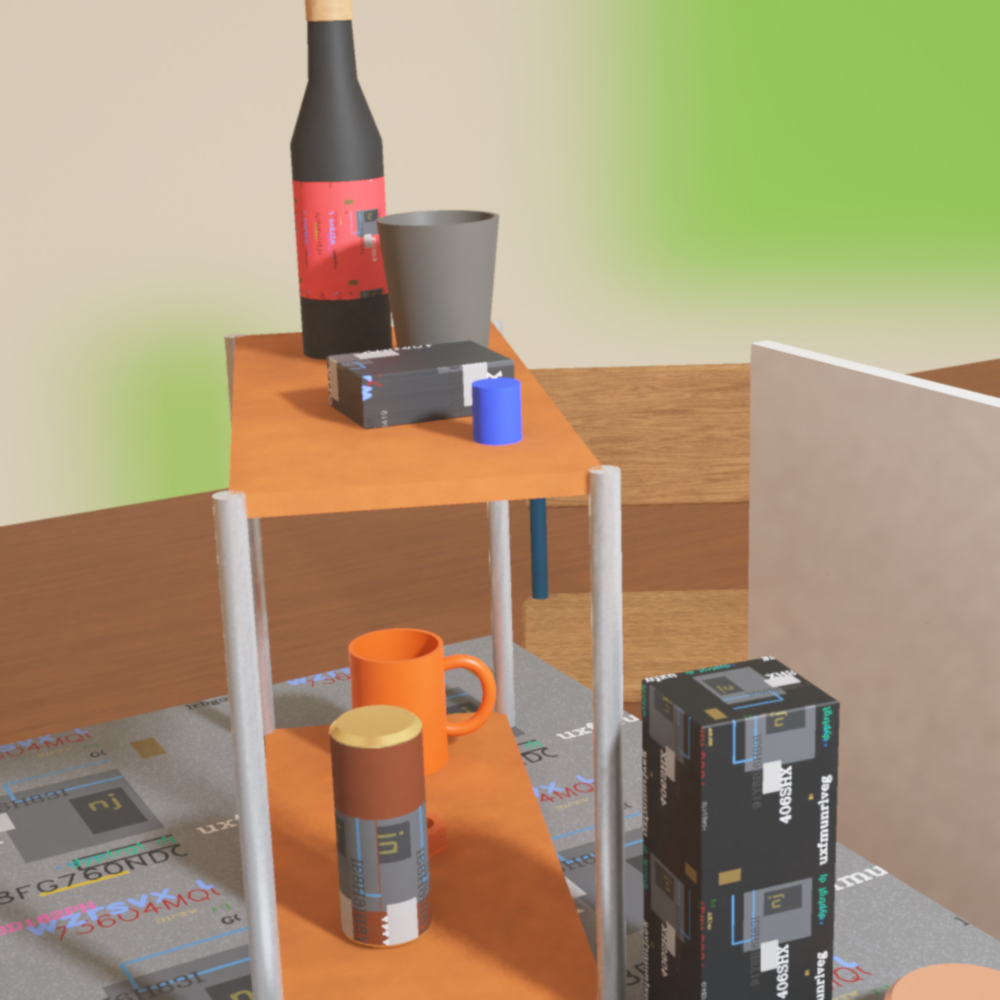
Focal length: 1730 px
- camera depth of the box @ <411, 382>: 950 mm
- the mug @ <416, 684> depth beyond the cup @ <439, 274>: 182 mm
- distant one of the bottle @ <338, 196>, point <191, 602>: point <191, 602>
- point <778, 731> camera range: 838 mm
- point <689, 880>/point <629, 779> farther from lens: point <629, 779>
- distance camera to point <150, 682>: 3832 mm
- estimated depth of point <695, 792>: 837 mm
